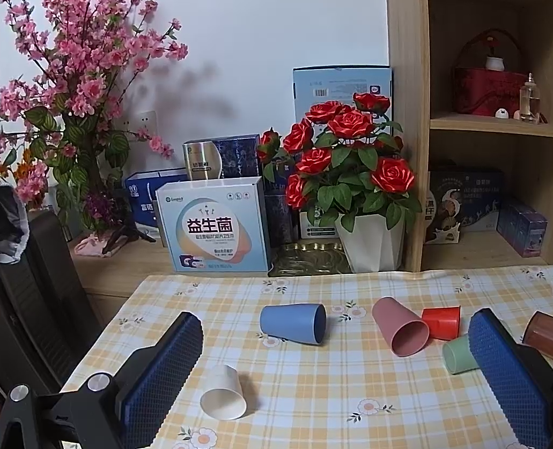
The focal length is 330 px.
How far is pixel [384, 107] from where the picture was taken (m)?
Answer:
Close to 0.619 m.
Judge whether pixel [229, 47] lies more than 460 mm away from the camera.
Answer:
yes
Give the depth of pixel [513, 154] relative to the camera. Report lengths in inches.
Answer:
It's 33.7 in away.
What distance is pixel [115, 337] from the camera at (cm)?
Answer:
Looks like 61.5 cm.
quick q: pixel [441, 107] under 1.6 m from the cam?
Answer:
yes
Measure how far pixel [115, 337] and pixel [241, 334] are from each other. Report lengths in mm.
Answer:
About 281 mm.
